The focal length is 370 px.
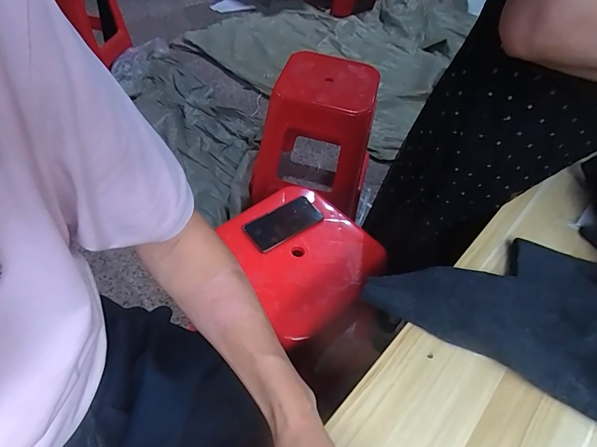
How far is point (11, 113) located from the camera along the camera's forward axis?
0.658 ft

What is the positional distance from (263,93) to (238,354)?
169.9 centimetres

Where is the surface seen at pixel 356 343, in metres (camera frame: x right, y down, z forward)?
(0.180, 0.379, 1.191)

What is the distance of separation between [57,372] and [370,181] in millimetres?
1464

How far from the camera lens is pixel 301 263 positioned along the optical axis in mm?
742

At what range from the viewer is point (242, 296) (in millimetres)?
363

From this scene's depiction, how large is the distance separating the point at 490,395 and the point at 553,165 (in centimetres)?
32.7

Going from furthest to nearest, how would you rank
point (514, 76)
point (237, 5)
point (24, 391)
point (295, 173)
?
point (237, 5) → point (295, 173) → point (514, 76) → point (24, 391)

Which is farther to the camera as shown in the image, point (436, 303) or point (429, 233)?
point (429, 233)

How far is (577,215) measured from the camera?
0.584 meters

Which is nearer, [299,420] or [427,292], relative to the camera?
[299,420]

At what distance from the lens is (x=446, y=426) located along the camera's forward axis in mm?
379

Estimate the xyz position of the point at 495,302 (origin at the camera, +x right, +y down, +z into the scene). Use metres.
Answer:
(0.227, 0.092, 0.443)

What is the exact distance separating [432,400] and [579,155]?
0.392m

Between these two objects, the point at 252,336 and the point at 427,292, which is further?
the point at 427,292

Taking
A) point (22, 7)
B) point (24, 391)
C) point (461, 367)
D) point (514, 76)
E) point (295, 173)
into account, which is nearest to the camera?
point (22, 7)

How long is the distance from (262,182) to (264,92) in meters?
0.698

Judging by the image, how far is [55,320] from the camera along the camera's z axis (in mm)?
277

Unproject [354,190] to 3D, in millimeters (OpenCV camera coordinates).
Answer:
(197, -120, 1354)

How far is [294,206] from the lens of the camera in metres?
0.822

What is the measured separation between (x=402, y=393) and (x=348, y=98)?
874 mm

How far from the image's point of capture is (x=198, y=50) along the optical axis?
2.026 metres

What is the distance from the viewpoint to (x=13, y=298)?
0.246 m
